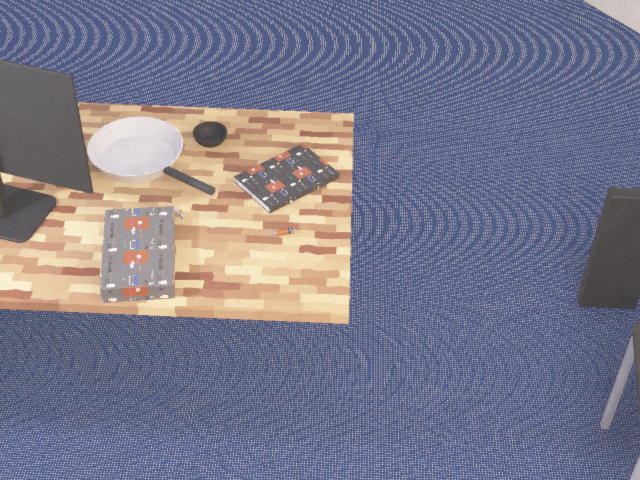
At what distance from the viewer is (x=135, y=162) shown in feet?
8.445

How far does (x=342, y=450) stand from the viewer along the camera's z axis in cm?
300.0

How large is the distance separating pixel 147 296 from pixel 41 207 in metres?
0.408

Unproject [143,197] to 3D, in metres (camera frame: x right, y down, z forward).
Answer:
(-0.432, -0.104, 2.485)

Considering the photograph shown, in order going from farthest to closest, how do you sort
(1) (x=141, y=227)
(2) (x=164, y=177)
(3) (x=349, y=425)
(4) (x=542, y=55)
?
(4) (x=542, y=55) > (3) (x=349, y=425) > (2) (x=164, y=177) > (1) (x=141, y=227)

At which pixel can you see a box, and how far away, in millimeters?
(138,254), 2278 millimeters

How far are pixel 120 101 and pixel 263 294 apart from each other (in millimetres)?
2196

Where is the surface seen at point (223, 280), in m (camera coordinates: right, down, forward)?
(-0.218, 0.091, 2.288)

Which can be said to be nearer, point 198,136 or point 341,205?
point 341,205

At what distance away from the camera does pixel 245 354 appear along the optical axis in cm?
325.6

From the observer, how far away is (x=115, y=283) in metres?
2.212

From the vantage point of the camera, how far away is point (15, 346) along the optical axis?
325.9cm

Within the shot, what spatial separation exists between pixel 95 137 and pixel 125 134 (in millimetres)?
88

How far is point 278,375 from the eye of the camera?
3197 mm

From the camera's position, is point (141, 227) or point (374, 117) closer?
point (141, 227)

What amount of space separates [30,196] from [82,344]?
0.923 metres

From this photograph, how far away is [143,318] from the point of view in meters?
3.357

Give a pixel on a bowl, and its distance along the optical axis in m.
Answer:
(210, 134), 2.660 m

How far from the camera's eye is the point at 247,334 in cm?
331.7
